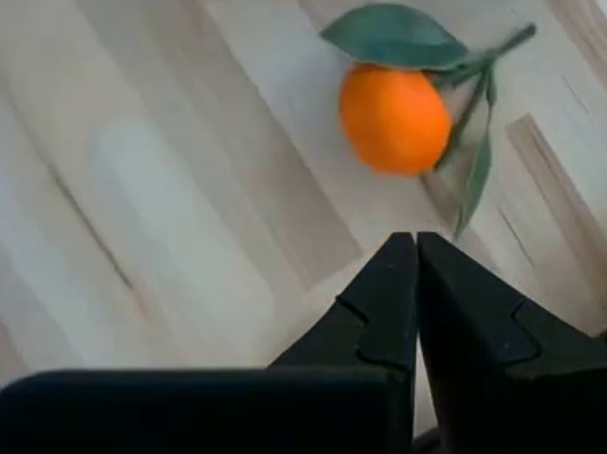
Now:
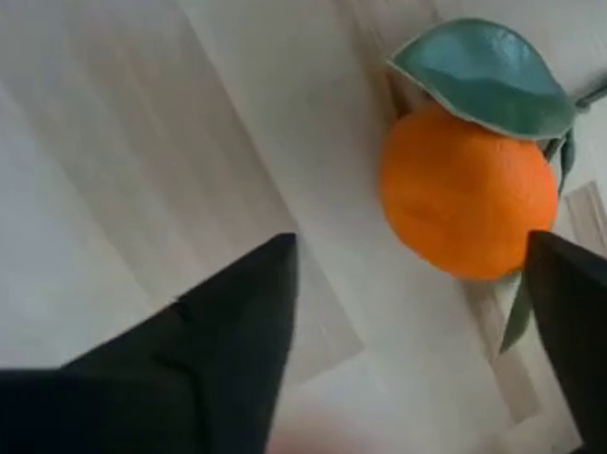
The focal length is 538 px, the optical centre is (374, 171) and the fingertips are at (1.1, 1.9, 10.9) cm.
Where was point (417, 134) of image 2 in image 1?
[353, 81]
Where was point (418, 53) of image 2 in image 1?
[341, 29]
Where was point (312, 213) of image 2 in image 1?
[316, 157]
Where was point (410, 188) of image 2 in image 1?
[352, 117]
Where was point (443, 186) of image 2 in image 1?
[364, 109]
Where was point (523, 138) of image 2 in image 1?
[407, 69]
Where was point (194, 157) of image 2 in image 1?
[239, 125]
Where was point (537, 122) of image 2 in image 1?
[426, 60]
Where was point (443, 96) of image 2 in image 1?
[353, 52]
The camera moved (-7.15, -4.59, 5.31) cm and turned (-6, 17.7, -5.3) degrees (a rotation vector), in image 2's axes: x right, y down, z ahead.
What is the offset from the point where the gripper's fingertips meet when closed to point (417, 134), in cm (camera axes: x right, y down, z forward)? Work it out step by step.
Same point in image 1: (353, 81)
Lens distortion: small
With the camera's turn undone = (353, 81) rotated by (6, -17.7, 5.3) degrees = (188, 4)
Parallax in x = 188 - 417 = -229 px
Pixels from centre = 188 - 374 = -186 px
Depth = (focal length × move right - pixels from centre × move ahead) / parallax = (538 × (-7.15) - (-186) × 5.31) / (-229) = (-3846.7 - (-987.66)) / (-229) = -2859.04 / (-229) = 12.5 cm
Right of the camera = (x - centre x) × depth / focal length = (417 - 374) × 12.5 / 538 = 1.0 cm
Down from the camera = (y - centre y) × depth / focal length = (134 - 171) × 12.5 / 538 = -0.9 cm
From the fingertips = (right, down, depth) - fingertips = (1.0, -0.9, 12.5) - (1.1, 1.9, 10.9) = (-0.1, -2.8, 1.6) cm
Between the fingers? no
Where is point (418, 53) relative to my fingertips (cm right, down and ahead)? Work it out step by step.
Same point in image 1: (341, 29)
Lens distortion: small
With the camera's turn undone = (341, 29) rotated by (6, -17.7, 5.3) degrees = (179, -57)
Parallax in x = 179 - 418 = -239 px
Pixels from centre = 179 - 374 = -195 px
Depth = (focal length × move right - pixels from centre × move ahead) / parallax = (538 × (-7.15) - (-195) × 5.31) / (-239) = (-3846.7 - (-1035.45)) / (-239) = -2811.25 / (-239) = 11.8 cm
Right of the camera = (x - centre x) × depth / focal length = (418 - 374) × 11.8 / 538 = 1.0 cm
Down from the camera = (y - centre y) × depth / focal length = (53 - 171) × 11.8 / 538 = -2.6 cm
From the fingertips = (right, down, depth) - fingertips = (1.0, -2.6, 11.8) - (1.1, 1.9, 10.9) = (-0.1, -4.5, 0.9) cm
Between the fingers? no
